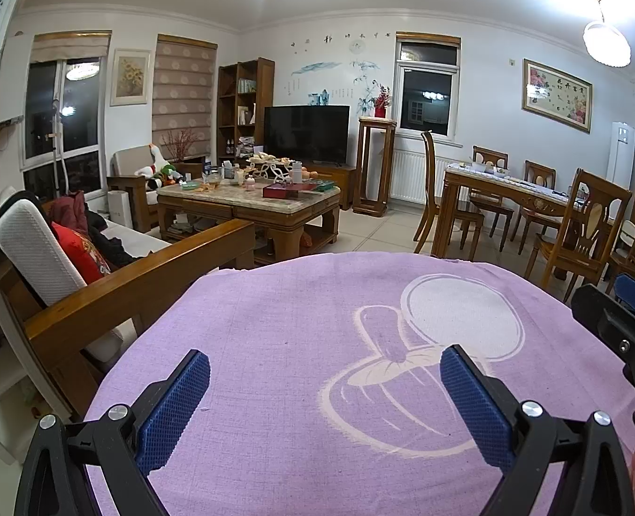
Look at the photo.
Of the two, the wooden sofa at (x=144, y=281) and the purple cloth at (x=285, y=380), the farther is the wooden sofa.
Along the camera's viewing axis, point (x=246, y=383) is 240 millimetres out.
The real-world distance between the wooden sofa at (x=144, y=281) and the purple cloth at (x=285, y=380) is approximately 681 millimetres.
Looking through the camera, point (x=530, y=462) is about 38 millimetres away.
